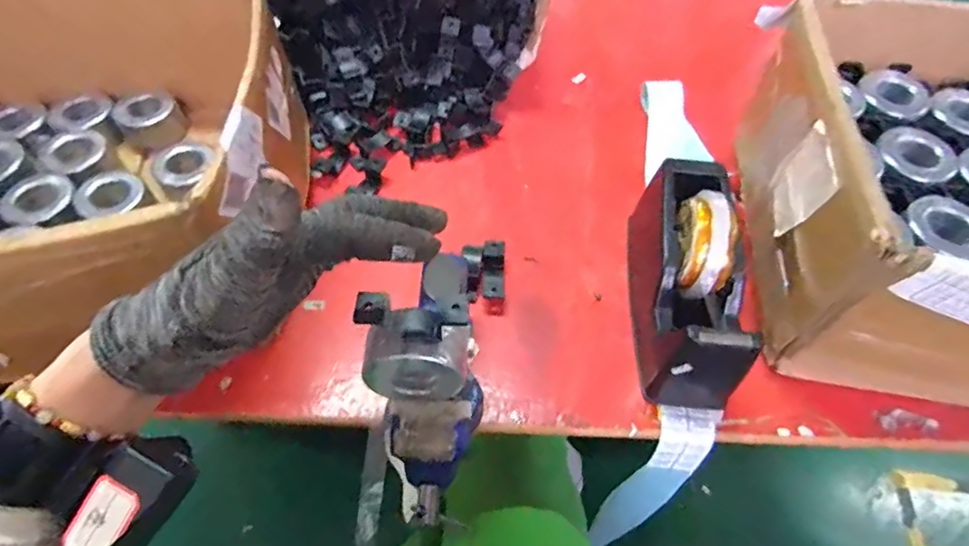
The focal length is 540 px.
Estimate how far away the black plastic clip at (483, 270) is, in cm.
50.8
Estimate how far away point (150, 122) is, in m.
0.57
